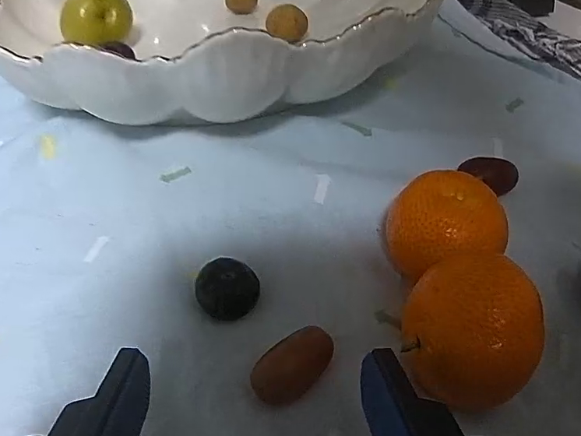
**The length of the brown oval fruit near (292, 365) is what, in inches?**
Maybe 1.1 inches.

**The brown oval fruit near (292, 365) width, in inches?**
Close to 0.7 inches.

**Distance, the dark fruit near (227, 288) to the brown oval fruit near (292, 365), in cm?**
3.6 centimeters or so.

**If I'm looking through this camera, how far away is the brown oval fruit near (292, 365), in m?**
Approximately 0.137 meters.

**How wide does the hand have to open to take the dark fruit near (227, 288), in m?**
Maybe 0.022 meters.

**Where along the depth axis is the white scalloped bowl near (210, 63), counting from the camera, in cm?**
16.6 centimeters or so.

